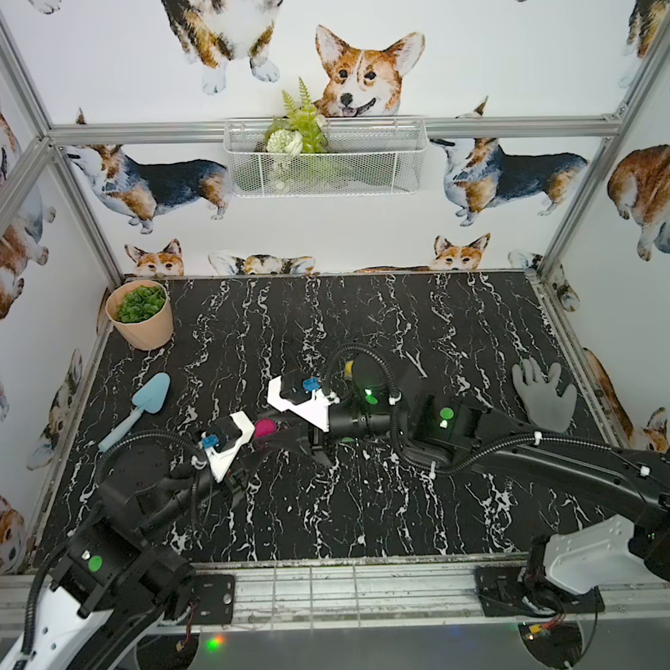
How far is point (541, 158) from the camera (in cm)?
102.0
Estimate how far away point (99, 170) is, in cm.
102.5
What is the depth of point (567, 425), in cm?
95.0
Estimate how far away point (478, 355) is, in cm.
107.1
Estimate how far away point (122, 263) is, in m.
1.24
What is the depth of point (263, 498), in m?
0.86
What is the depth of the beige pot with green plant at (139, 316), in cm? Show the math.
Edge pixels: (134, 281), (144, 352)
True size ≈ 16.9 cm
Size in pixels = √((144 - 134)² + (352 - 281)²) = 72 px
Focal length ≈ 450 px
Depth = focal length · true size / size in pixels = 450 · 16.9 / 72 = 105.6 cm
